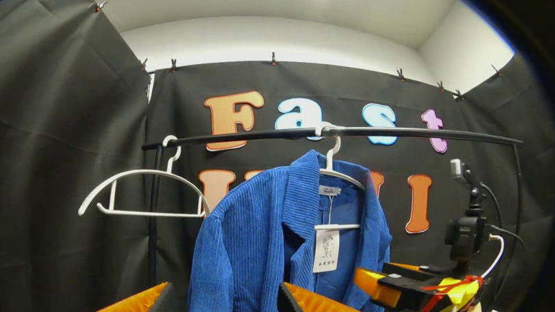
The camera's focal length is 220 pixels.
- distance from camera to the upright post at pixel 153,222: 15 inches
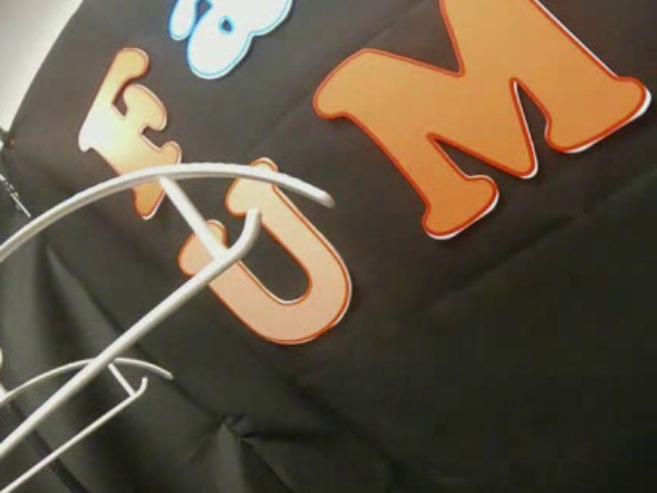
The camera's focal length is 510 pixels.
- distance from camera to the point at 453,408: 32 inches
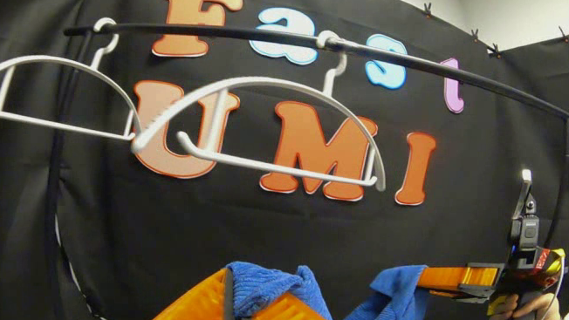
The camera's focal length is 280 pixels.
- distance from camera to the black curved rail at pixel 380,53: 12 inches
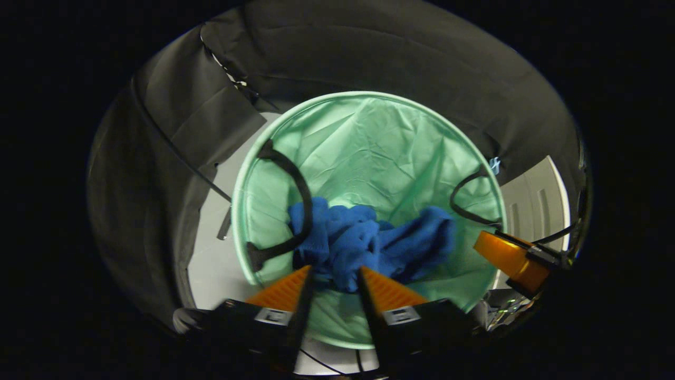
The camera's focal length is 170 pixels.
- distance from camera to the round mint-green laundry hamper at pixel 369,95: 8 inches
